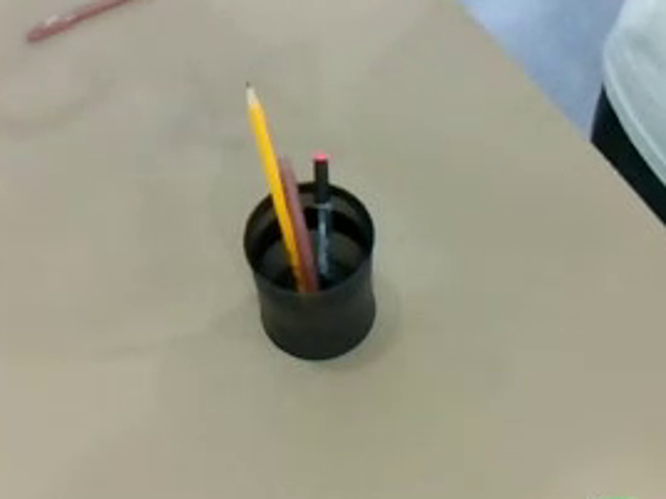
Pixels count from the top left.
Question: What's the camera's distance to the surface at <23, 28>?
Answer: Judging by eye, the surface at <23, 28> is 81.1 cm from the camera.

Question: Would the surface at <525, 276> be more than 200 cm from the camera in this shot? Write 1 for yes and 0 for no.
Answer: 0

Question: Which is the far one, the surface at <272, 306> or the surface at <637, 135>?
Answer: Of the surface at <272, 306> and the surface at <637, 135>, the camera is farther from the surface at <637, 135>.

